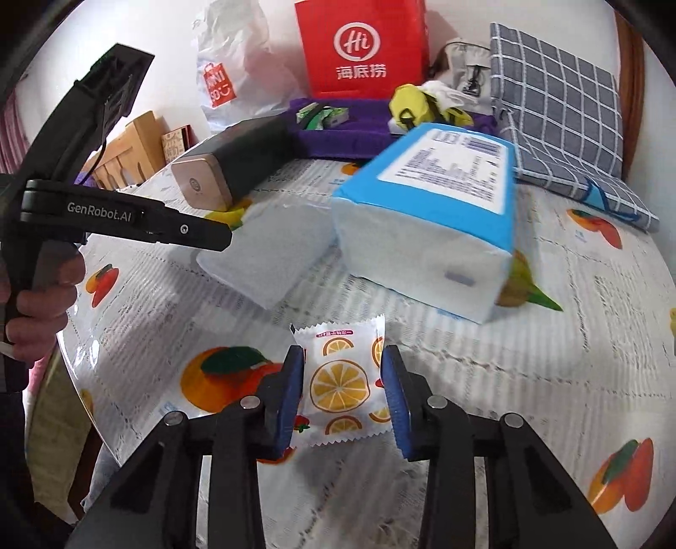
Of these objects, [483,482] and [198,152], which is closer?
[483,482]

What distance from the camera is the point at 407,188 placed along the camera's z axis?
0.115 metres

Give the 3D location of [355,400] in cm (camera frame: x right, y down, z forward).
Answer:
(0.5, 5.2, 11.1)

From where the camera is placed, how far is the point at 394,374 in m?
0.095

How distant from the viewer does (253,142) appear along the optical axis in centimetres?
22.9

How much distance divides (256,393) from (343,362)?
50mm

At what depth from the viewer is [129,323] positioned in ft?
0.517

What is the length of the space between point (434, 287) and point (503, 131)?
27.6 cm

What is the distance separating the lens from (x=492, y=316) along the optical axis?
0.431ft

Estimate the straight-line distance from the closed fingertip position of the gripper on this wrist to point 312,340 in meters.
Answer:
0.019

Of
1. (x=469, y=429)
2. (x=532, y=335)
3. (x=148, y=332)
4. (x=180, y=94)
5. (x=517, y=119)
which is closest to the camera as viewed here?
(x=469, y=429)

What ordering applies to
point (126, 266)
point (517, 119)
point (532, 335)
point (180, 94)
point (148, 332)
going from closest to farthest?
point (532, 335), point (148, 332), point (126, 266), point (517, 119), point (180, 94)

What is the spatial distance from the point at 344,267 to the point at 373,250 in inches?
1.48

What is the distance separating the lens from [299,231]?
0.198 metres

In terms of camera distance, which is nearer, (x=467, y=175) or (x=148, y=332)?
(x=467, y=175)

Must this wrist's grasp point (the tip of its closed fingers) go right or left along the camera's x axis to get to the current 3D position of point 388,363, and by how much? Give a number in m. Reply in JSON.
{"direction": "right", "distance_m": 0.018}

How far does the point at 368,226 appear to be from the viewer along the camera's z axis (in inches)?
4.79

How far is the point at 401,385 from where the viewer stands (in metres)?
0.087

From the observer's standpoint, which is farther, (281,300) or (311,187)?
(311,187)

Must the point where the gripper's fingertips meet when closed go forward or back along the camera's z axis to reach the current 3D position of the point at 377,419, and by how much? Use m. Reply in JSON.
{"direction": "back", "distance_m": 0.022}

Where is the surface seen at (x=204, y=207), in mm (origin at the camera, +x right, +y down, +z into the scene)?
(-153, -87, 247)

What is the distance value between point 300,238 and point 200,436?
0.155 metres

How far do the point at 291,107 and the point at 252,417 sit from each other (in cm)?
51.8

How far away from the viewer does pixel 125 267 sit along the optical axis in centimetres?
20.7

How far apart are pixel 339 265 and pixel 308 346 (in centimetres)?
6.1

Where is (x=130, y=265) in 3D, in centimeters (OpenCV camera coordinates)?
(-22.6, -2.3, 20.7)

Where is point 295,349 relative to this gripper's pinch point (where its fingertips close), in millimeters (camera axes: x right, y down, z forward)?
(-22, -9, -16)
